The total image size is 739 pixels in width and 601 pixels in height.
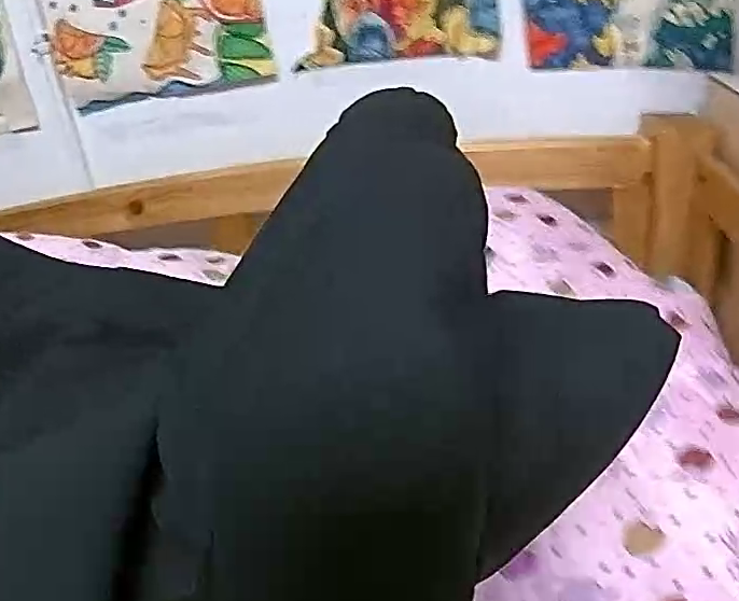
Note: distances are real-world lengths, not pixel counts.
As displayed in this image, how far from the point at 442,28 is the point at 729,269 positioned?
38.8cm

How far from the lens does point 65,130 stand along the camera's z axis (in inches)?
29.87

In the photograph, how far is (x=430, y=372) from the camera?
113 mm

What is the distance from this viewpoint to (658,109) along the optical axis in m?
0.70

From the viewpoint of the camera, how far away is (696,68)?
2.186 ft

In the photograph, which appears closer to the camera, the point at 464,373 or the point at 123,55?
the point at 464,373

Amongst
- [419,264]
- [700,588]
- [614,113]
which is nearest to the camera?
[419,264]

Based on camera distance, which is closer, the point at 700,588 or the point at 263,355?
the point at 263,355

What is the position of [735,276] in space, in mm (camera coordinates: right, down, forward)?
(365, -34, 591)

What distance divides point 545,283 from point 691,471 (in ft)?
0.59

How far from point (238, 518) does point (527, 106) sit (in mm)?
697

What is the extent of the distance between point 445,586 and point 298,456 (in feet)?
0.10

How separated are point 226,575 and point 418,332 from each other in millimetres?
54

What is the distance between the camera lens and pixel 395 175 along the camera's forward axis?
16.2 cm

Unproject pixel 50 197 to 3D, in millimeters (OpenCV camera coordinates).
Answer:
(-419, -147, 809)

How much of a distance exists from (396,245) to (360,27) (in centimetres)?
61.6

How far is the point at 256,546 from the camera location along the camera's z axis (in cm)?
9.1

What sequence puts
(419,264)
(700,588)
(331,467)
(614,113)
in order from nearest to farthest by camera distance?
1. (331,467)
2. (419,264)
3. (700,588)
4. (614,113)

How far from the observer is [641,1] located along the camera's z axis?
63.8cm

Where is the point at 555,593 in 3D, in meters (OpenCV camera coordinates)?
(0.082, 0.120, 0.254)

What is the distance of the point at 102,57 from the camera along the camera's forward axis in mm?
710

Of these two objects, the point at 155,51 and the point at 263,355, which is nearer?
the point at 263,355

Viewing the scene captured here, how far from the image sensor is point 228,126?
0.75m
